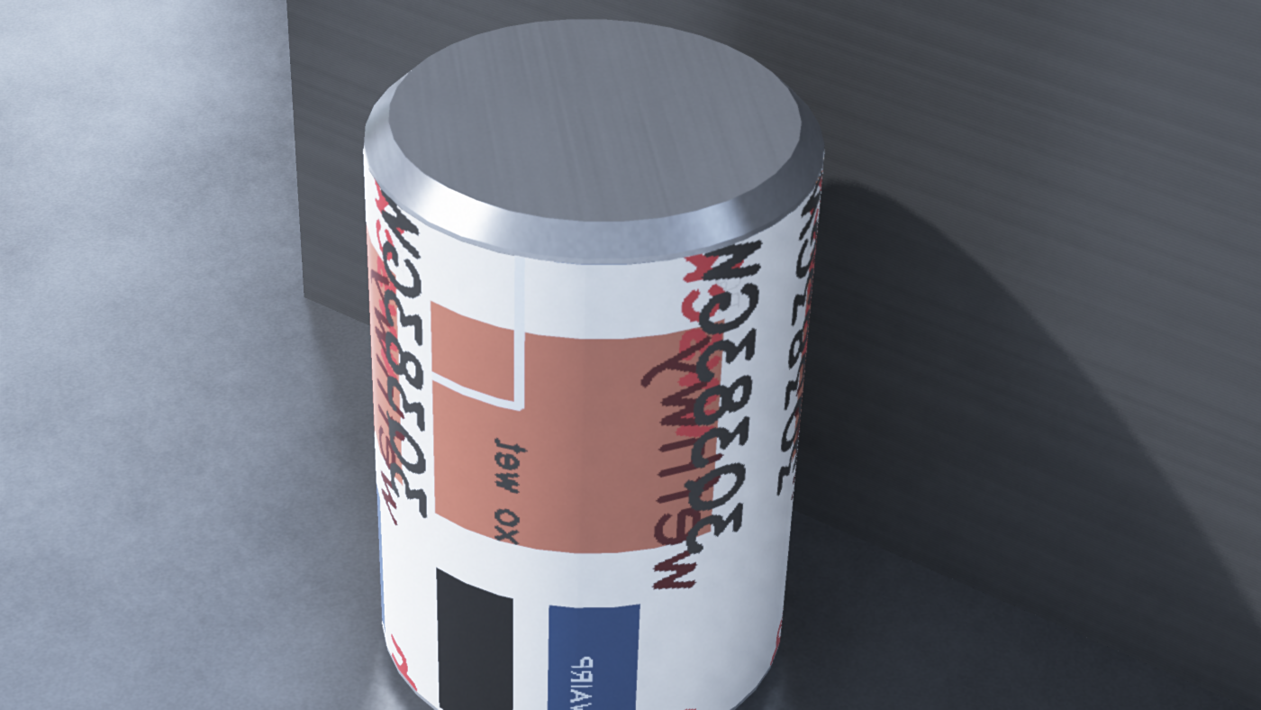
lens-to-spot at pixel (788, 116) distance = 37.4 cm
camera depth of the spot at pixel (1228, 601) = 41.6 cm
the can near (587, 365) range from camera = 35.6 cm
